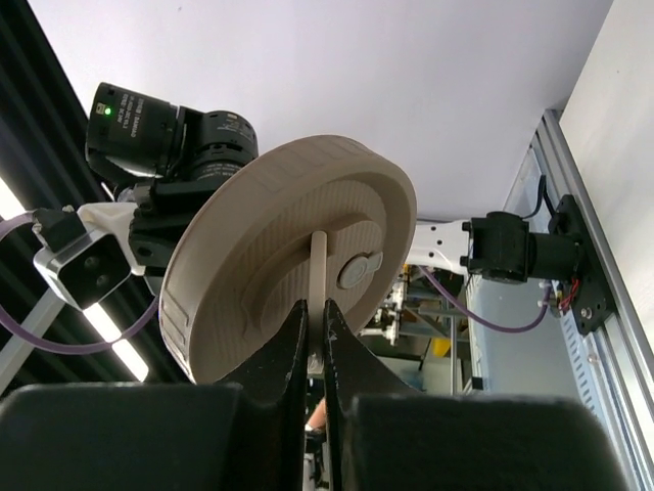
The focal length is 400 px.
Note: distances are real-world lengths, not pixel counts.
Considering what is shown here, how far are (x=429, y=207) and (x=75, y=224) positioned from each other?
0.766 metres

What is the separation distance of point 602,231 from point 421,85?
0.380 metres

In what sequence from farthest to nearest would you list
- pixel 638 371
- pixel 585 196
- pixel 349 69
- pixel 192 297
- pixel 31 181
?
pixel 31 181, pixel 349 69, pixel 585 196, pixel 638 371, pixel 192 297

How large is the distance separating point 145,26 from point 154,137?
0.560 metres

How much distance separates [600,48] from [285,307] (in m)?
0.597

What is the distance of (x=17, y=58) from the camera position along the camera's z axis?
2.195 m

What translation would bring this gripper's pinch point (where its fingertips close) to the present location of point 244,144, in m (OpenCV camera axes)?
(-0.058, -0.099, 0.154)

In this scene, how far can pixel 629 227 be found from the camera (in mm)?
428

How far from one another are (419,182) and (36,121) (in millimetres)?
2452

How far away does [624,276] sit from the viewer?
1.408ft

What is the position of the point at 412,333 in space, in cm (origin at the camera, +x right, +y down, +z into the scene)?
(79.2, 78.7, 370.7)

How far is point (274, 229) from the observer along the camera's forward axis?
13.2 centimetres

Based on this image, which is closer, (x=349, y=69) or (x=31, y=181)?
(x=349, y=69)

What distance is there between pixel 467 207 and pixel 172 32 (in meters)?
0.676

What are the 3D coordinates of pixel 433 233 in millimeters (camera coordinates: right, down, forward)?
(145, -21, 544)

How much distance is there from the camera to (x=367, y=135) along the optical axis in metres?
0.792

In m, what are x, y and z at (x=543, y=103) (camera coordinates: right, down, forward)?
(0.374, -0.250, 0.685)

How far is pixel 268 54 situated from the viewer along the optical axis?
2.305 ft

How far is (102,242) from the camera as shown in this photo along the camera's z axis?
0.815 ft

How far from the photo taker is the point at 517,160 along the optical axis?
77.5cm

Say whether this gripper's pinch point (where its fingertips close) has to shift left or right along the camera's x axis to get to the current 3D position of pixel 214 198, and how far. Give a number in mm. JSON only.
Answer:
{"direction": "left", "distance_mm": 32}

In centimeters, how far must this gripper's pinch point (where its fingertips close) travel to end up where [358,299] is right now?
3.5

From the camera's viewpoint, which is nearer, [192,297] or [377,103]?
[192,297]

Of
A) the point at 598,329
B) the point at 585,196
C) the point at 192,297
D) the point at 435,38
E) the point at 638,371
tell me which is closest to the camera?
the point at 192,297

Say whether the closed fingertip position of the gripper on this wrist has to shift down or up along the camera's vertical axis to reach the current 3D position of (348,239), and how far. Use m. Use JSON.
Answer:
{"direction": "up", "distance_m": 0.024}

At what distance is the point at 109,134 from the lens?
27.3 centimetres
